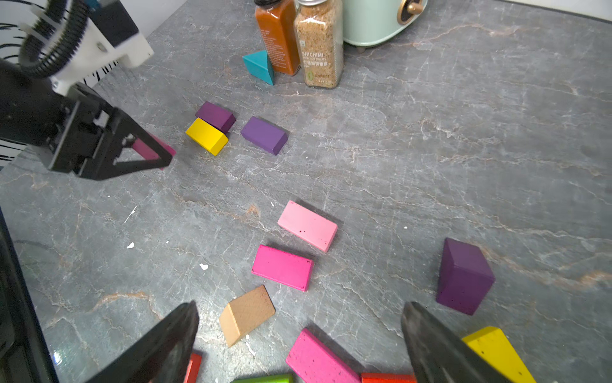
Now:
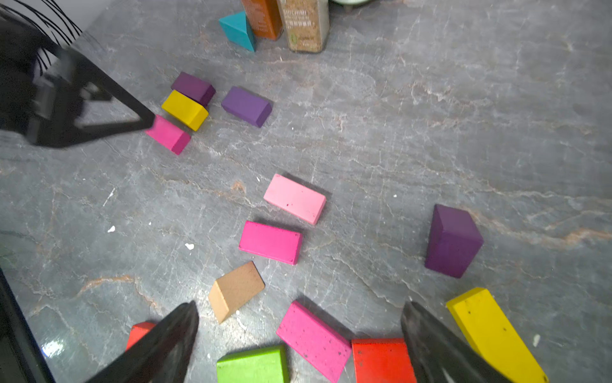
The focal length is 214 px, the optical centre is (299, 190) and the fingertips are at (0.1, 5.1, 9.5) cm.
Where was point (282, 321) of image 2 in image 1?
[292, 349]
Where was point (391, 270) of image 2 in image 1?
[401, 303]
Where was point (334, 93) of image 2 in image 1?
[347, 126]
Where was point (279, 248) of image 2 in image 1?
[290, 274]
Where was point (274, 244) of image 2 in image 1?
[285, 270]
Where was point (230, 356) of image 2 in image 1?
[238, 381]
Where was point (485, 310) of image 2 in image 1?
[499, 351]
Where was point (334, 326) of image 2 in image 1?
[343, 358]
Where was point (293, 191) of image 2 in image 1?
[306, 218]
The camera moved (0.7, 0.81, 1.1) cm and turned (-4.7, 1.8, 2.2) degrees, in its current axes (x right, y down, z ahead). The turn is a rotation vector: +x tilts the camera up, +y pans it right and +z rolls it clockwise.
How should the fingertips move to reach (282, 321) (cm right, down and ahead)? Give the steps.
Match in image 1: (292, 349)
Lens distortion: small
Corrected for the turn = (292, 349) rotated by (4.7, -1.8, -2.2) degrees = (291, 324)
Disparity in x = 291 - 282 = 9 px, too small to triangulate
Estimated depth ≈ 19.0 cm
Right of the camera ≈ -1.5 cm
Down from the camera ≈ 10.8 cm
Offset = (right, down, depth) - fingertips = (-1.5, 10.8, 19.0) - (0.1, 5.1, 9.5) = (-1.6, 5.7, 9.5) cm
Between the fingers? no
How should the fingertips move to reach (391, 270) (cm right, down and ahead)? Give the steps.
Match in image 1: (401, 303)
Lens distortion: small
Corrected for the turn = (401, 303) rotated by (4.7, -1.8, -2.2) degrees = (393, 276)
Disparity in y = 276 - 270 = 6 px, too small to triangulate
Estimated depth ≈ 19.9 cm
Right of the camera ≈ 8.5 cm
Down from the camera ≈ 6.9 cm
Offset = (right, down, depth) - fingertips = (8.5, 6.9, 19.9) - (0.1, 5.1, 9.5) = (8.4, 1.8, 10.4) cm
Between the fingers? no
